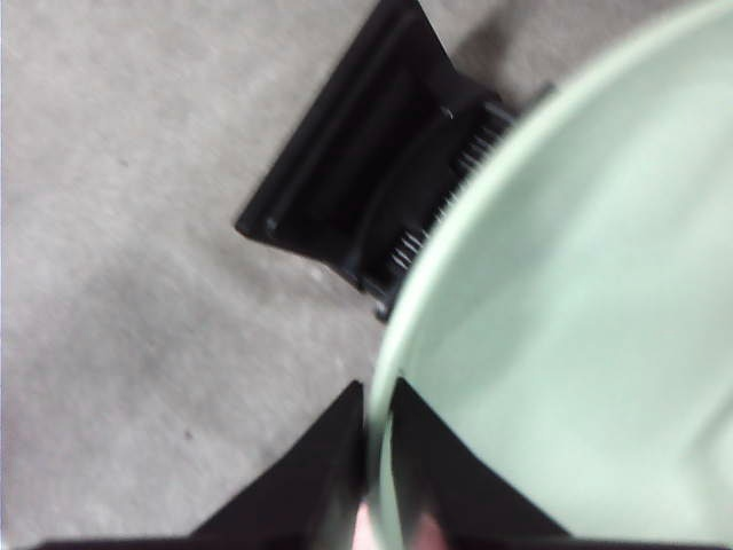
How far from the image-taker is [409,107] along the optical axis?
0.692 feet

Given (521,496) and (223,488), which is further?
(223,488)

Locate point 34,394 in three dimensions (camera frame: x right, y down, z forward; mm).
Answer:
(-224, 80, 341)

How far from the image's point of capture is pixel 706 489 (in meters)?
0.187

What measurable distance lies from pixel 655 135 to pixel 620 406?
89 millimetres

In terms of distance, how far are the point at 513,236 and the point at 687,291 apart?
0.073 m

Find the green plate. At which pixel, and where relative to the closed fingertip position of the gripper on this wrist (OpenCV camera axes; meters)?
(572, 332), offset (0.059, -0.012, 0.034)

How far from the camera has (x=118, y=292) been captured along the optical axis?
0.323 m

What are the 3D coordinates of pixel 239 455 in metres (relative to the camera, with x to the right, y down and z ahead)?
(-0.075, 0.101, 0.286)

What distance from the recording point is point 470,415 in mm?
151

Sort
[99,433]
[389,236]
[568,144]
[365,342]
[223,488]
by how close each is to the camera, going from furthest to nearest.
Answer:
[99,433]
[223,488]
[365,342]
[389,236]
[568,144]

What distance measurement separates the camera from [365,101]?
0.602 feet

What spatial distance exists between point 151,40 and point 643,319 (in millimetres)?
324

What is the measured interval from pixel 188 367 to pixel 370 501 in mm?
218

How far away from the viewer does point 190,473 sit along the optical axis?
0.296 metres

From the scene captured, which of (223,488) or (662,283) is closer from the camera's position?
(662,283)

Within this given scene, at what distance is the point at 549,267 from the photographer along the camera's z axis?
0.145 meters

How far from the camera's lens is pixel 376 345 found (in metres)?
0.265
